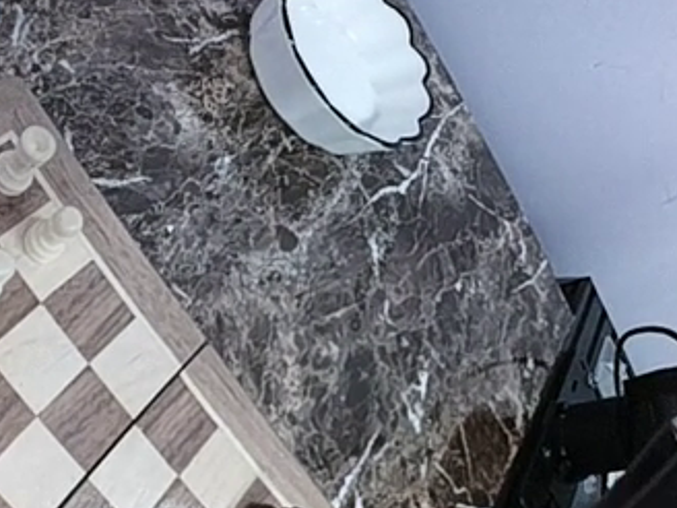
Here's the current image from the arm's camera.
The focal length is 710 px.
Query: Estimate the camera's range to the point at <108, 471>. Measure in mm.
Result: around 249mm
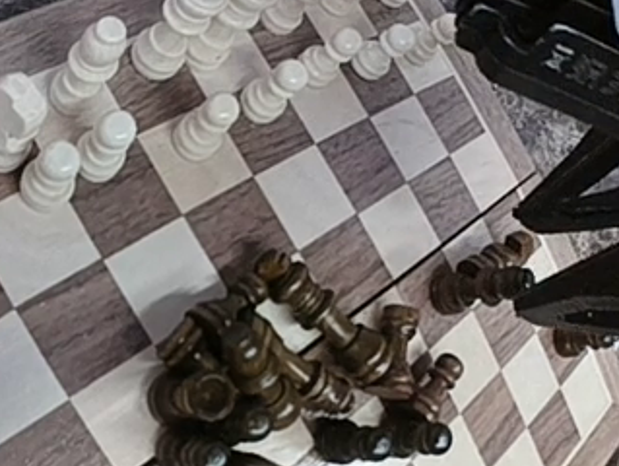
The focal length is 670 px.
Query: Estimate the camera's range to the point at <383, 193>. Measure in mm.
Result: around 255mm
